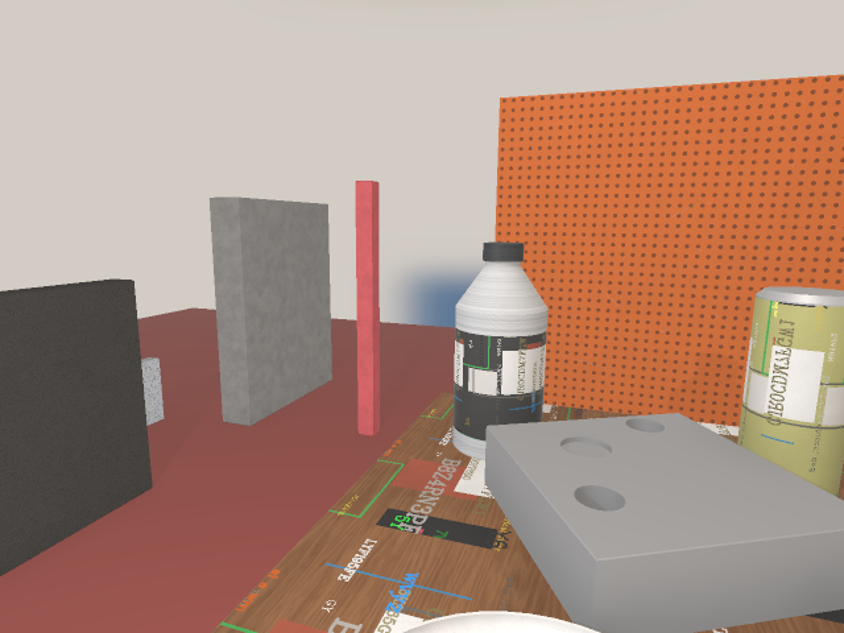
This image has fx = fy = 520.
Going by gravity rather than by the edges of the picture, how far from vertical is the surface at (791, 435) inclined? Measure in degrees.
0
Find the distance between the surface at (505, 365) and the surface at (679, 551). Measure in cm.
17.1
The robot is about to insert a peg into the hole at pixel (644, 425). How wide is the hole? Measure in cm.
2.4
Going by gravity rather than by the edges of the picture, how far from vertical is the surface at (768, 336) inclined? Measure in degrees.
0
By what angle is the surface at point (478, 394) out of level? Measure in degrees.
90
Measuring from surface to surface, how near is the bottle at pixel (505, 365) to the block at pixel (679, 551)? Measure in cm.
2.6
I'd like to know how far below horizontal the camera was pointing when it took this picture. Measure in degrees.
10
